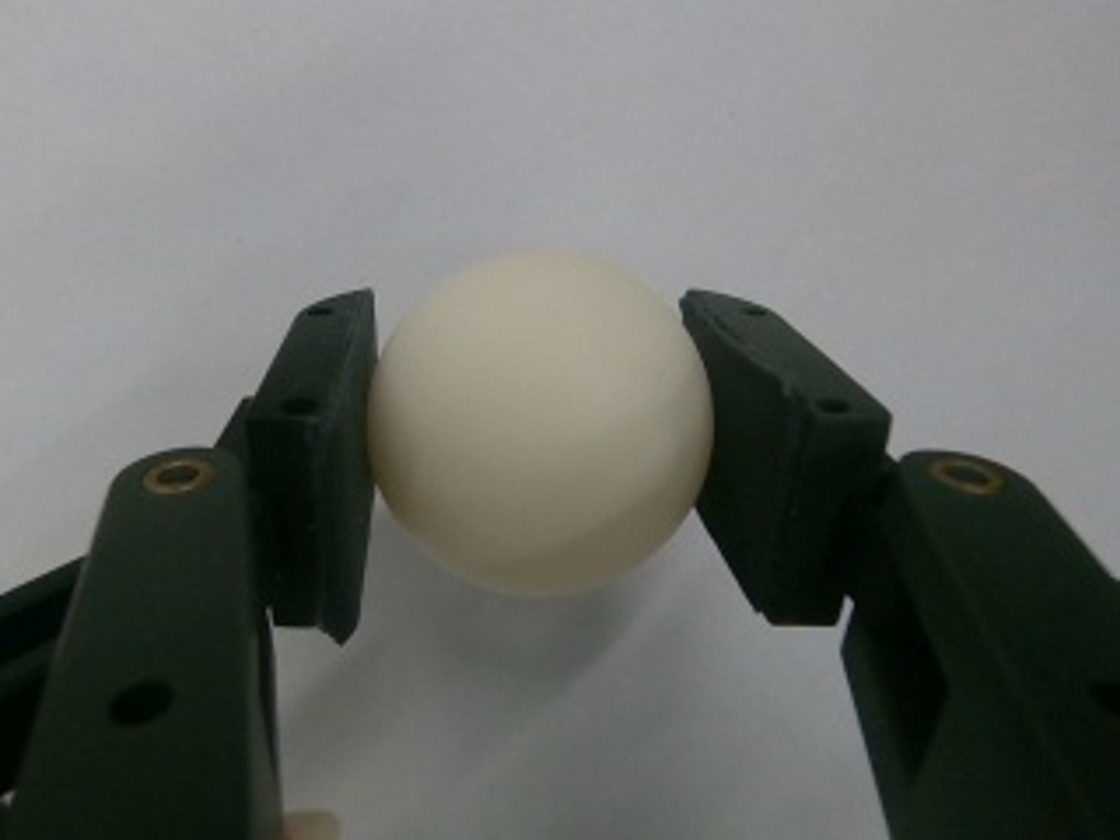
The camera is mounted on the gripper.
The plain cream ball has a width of 4.5cm.
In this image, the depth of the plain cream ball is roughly 9.2cm.
